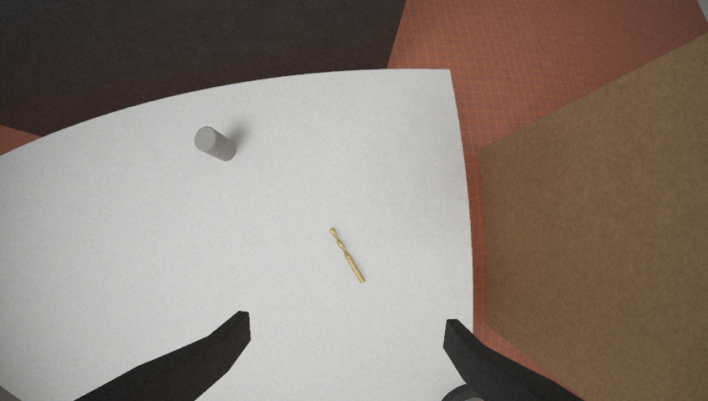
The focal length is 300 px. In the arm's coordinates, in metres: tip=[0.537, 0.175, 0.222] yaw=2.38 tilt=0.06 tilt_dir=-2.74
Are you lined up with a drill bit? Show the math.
Drill bit: pixel (348, 256)
Going straight down, the gripper lands at: (345, 259)
Gap right in the picture ~ 0.004 m
Gap up in the picture ~ 0.005 m
Picture right, in the arm's axes = (cos(yaw), sin(yaw)) = (cos(2.38), sin(2.38)) = (-0.724, 0.690)
Picture up, in the arm's axes = (-sin(yaw), cos(yaw)) = (-0.690, -0.724)
Move = gap right * picture right + gap up * picture up = 0.004 * (-0.724, 0.690) + 0.005 * (-0.690, -0.724) = (-0.006, -0.001) m
Goal = tip + move = (0.537, 0.175) + (-0.006, -0.001) = (0.531, 0.174) m
Distance to move = sqrt((-0.006)**2 + (-0.001)**2) = 0.006 m
Lined up (within 0.02 m)? 0.006 < 0.02, so yes
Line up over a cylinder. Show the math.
Cylinder: pixel (214, 144)
Going straight down, the gripper lands at: (345, 259)
Gap right in the picture ~ -0.146 m
Gap up in the picture ~ 0.124 m
Picture right, in the arm's axes = (cos(yaw), sin(yaw)) = (cos(2.38), sin(2.38)) = (-0.724, 0.690)
Picture up, in the arm's axes = (-sin(yaw), cos(yaw)) = (-0.690, -0.724)
Move = gap right * picture right + gap up * picture up = -0.146 * (-0.724, 0.690) + 0.124 * (-0.690, -0.724) = (0.020, -0.191) m
Goal = tip + move = (0.537, 0.175) + (0.020, -0.191) = (0.557, -0.016) m
Distance to move = sqrt(0.020**2 + (-0.191)**2) = 0.192 m
Lined up before the move (within 0.02 m)? 0.192 >= 0.02, so no
